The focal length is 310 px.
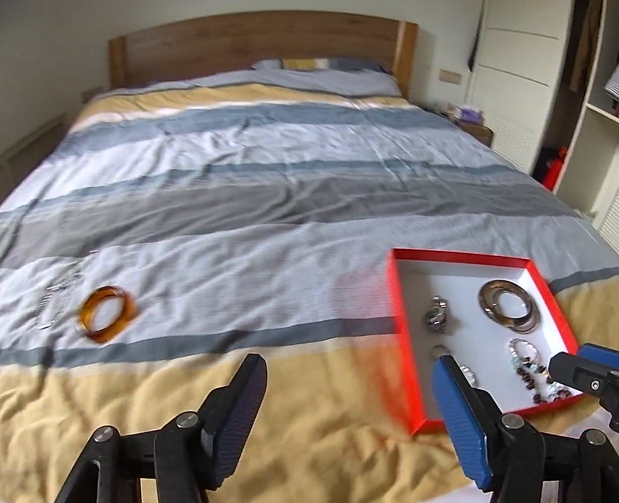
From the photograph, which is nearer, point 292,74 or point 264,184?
point 264,184

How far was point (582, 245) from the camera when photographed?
0.432m

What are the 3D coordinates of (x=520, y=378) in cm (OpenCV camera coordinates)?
(21.8, 13.1, 24.5)

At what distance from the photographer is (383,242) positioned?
415 millimetres

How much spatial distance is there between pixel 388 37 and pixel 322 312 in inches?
73.07

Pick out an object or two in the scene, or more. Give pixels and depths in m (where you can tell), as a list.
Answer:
- beaded bracelet (535, 374)
- thin silver chain (49, 297)
- amber bangle (107, 314)
- bed (244, 199): 0.508 m
- red box (395, 298): 0.305 m
- silver watch (436, 314): 0.311 m

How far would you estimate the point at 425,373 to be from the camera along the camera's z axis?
260 millimetres

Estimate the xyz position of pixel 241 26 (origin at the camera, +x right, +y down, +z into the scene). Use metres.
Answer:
(-0.432, -1.277, 1.371)

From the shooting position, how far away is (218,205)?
491 mm

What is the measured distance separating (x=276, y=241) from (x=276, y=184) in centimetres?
18.3

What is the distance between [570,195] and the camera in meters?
1.233

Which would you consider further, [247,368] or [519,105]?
[519,105]

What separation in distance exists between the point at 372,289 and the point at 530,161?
1.576m

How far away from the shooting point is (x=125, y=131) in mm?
974

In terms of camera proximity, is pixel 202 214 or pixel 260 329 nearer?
pixel 260 329

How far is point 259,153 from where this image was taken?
2.257 feet

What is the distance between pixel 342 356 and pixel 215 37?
5.990ft

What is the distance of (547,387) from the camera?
22.9 centimetres
